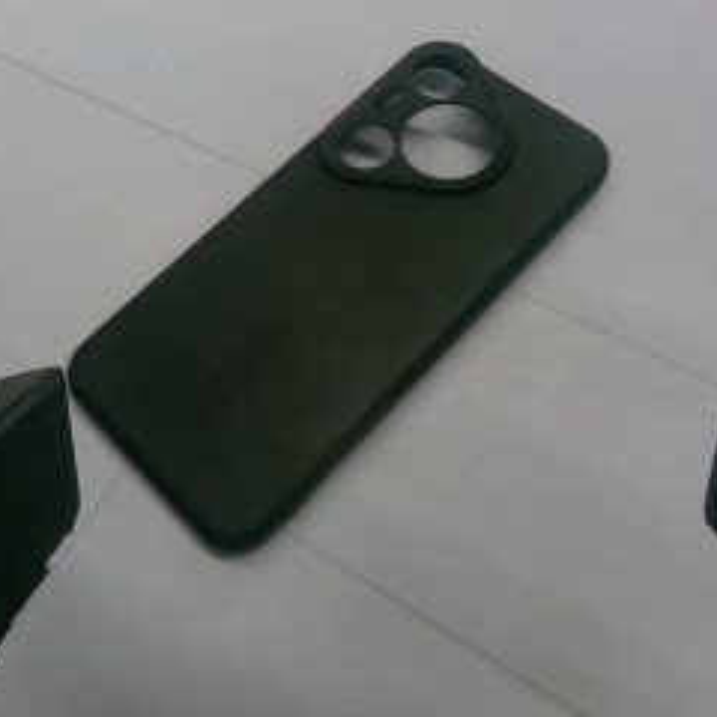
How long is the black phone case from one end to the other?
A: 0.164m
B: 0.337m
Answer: A
